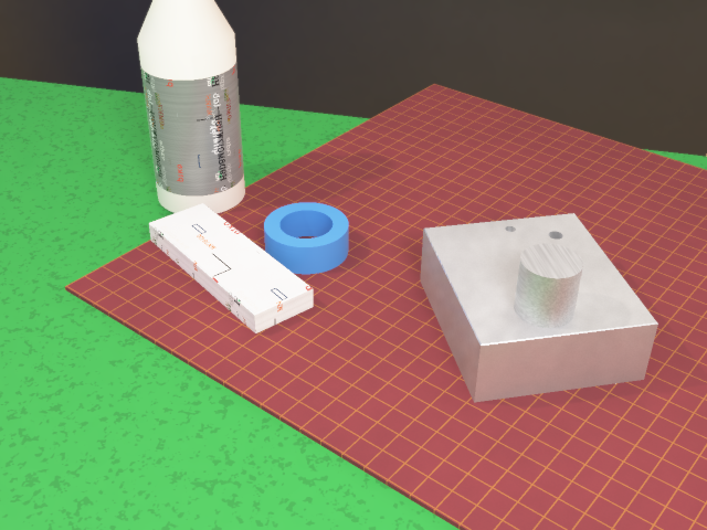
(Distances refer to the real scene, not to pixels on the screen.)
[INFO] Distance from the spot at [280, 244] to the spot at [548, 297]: 17.1 centimeters
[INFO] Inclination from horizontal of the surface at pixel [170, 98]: 90 deg
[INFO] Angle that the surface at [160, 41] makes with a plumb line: 27 deg
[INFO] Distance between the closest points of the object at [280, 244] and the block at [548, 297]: 4.9 centimeters
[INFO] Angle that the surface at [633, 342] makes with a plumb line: 0 deg
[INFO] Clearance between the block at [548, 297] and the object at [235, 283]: 6.6 centimeters
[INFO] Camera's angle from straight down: 55 deg
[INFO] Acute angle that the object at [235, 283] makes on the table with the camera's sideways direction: 51 deg
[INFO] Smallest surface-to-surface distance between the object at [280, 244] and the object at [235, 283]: 0.6 centimeters
